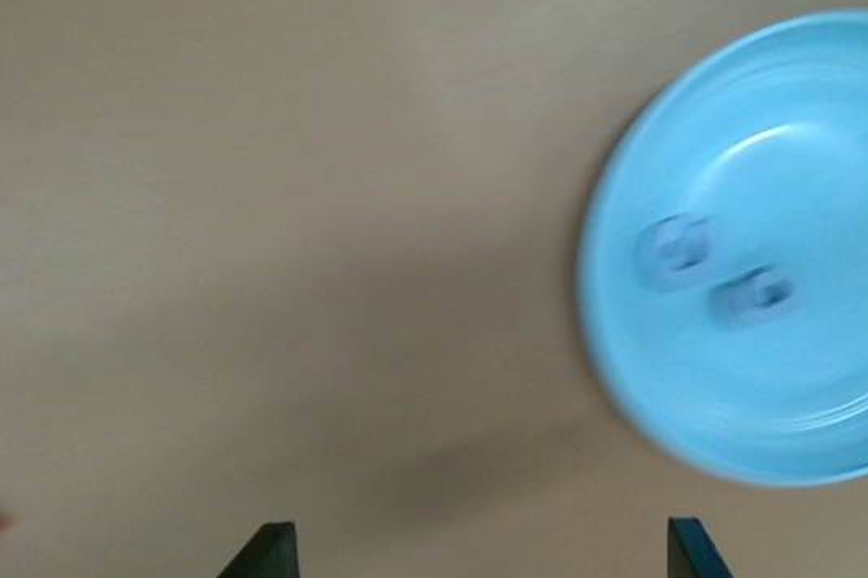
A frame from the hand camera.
**Question:** Lining up with the blue plate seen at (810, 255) — what's the left/right and up/down move for the gripper?
**Answer:** 14.0 cm right / 6.7 cm up

**Question:** By how much should the gripper move forward to bring its tips level with the blue plate?
**Answer:** 12.3 cm

